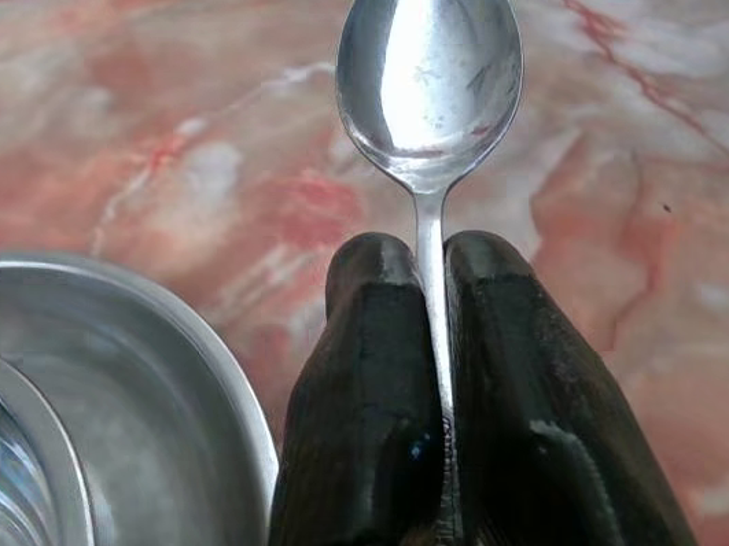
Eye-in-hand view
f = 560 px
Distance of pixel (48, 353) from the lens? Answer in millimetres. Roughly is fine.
Approximately 168 millimetres.
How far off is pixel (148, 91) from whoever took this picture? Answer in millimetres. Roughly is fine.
Approximately 255 millimetres.
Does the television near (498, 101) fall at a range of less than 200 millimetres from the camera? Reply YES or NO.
No television in view.
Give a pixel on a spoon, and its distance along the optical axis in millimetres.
(431, 58), 116 millimetres
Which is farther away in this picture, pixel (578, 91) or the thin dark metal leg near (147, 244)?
Thin dark metal leg not visible.
